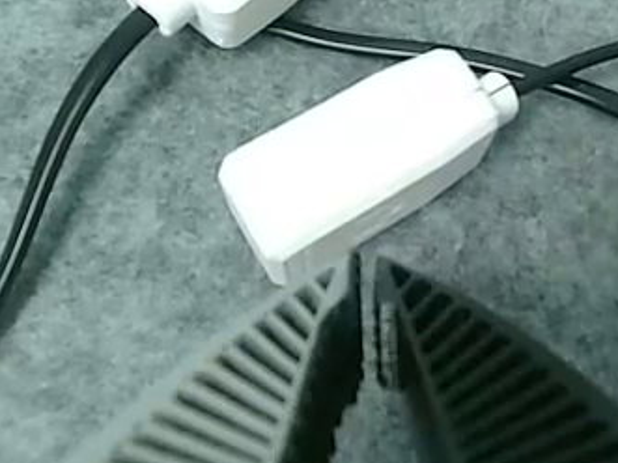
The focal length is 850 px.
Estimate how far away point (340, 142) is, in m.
0.126
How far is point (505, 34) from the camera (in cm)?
16.1
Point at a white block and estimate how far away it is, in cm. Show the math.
Location: (366, 161)
Opposite edges: (243, 231), (487, 94)
Size in the image = sqrt((487 - 243)^2 + (231 - 94)^2) = 280 px
Physical size ≈ 4.2 cm
Depth = focal length * physical size / size in the image = 850 * 4.2 / 280 = 12.8 cm
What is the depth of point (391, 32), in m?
0.157
